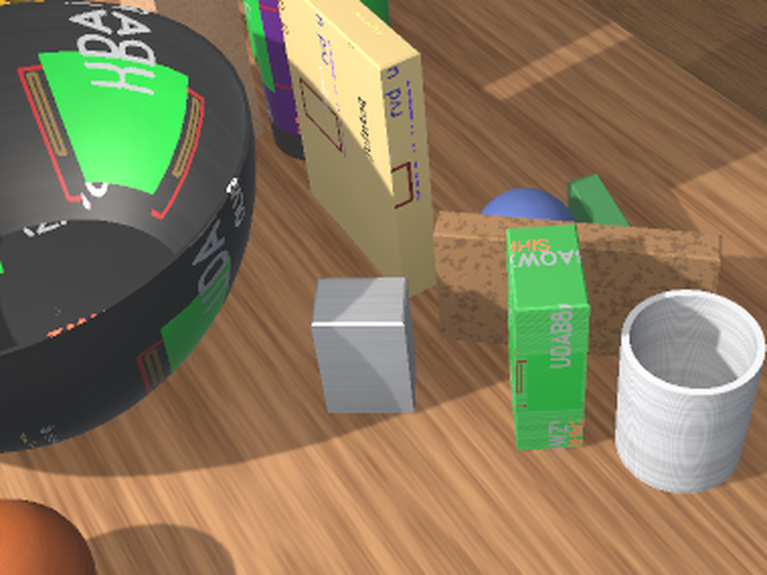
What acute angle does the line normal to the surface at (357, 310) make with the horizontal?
~90 degrees
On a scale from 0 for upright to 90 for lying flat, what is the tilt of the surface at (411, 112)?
~0 degrees
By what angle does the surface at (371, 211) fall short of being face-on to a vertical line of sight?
~90 degrees
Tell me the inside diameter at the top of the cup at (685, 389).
~4.1 cm
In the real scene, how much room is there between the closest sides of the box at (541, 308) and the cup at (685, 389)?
~1.1 cm
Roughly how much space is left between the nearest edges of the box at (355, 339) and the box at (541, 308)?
~3.6 cm
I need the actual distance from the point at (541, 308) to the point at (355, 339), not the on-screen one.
~7.5 cm
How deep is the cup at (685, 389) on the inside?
~5.4 cm
